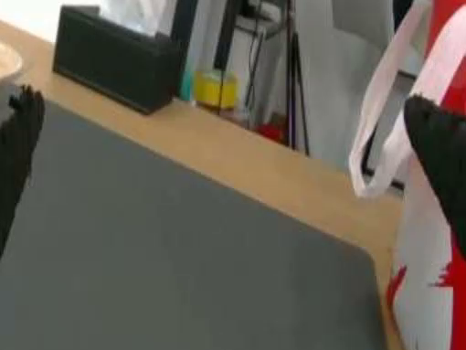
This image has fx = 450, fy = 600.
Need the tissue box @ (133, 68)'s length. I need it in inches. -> 8.9 in
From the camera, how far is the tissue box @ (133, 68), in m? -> 0.758 m
